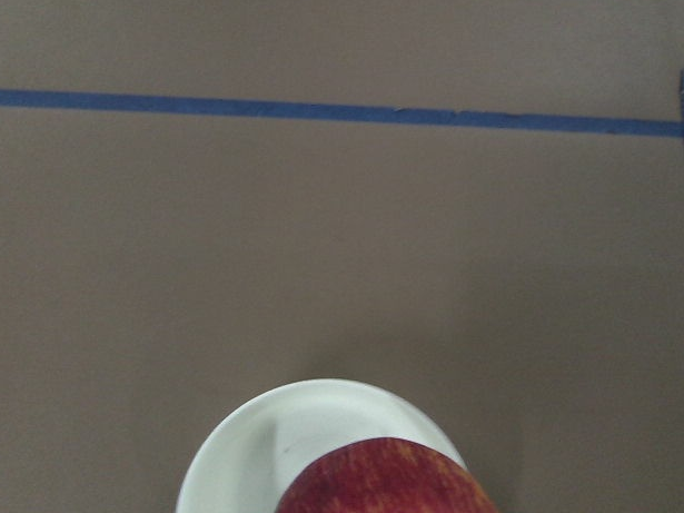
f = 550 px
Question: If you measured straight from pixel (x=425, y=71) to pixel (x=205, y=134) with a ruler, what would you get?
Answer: 0.122 m

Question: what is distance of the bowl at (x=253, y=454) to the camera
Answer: 0.259 m

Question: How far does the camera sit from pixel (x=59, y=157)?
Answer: 0.292 m

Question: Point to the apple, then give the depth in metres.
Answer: (x=386, y=484), 0.167 m

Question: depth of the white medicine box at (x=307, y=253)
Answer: I can't tell, because I don't see any white medicine box.

